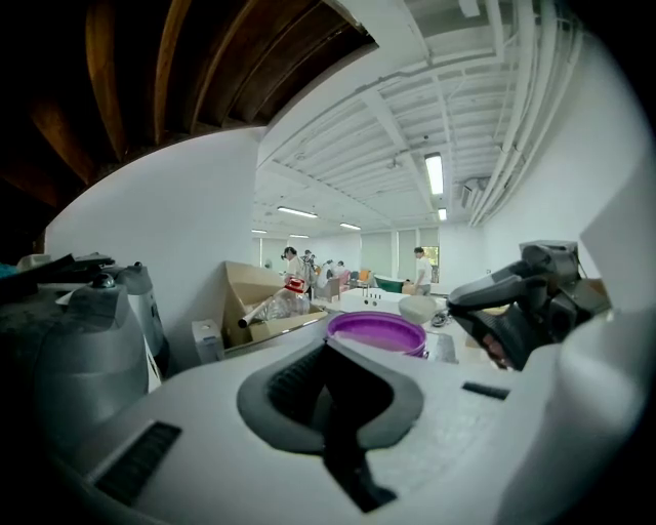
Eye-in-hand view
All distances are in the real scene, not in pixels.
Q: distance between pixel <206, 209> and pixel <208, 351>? around 102.4 centimetres
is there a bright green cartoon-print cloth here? no
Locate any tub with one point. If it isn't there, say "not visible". <375, 331>
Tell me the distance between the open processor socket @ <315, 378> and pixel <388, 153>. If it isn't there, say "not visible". not visible
